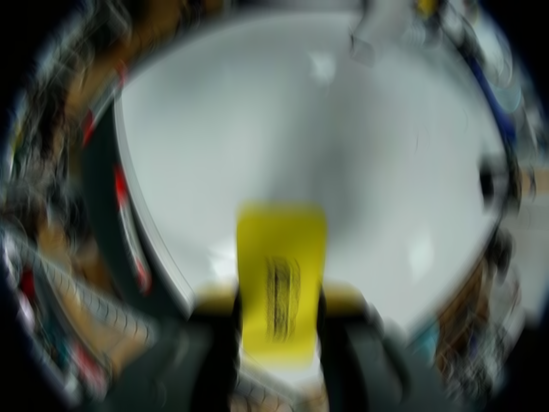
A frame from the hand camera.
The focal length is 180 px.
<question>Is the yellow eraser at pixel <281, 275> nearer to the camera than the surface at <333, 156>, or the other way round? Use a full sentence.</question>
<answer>Between the yellow eraser at pixel <281, 275> and the surface at <333, 156>, the nearer to the camera turns out to be the yellow eraser at pixel <281, 275>.</answer>
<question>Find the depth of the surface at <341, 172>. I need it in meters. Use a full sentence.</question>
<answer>Looking through the camera, the surface at <341, 172> is about 0.169 m away.</answer>
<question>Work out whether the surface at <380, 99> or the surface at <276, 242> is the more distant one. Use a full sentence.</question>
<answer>Between the surface at <276, 242> and the surface at <380, 99>, the one that lies farther from the camera is the surface at <380, 99>.</answer>
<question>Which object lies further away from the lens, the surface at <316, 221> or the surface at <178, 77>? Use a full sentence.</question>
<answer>Measured from the camera, the farther of the surface at <316, 221> and the surface at <178, 77> is the surface at <178, 77>.</answer>
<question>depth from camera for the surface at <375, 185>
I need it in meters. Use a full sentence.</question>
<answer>The distance between the lens and the surface at <375, 185> is 0.171 m.</answer>
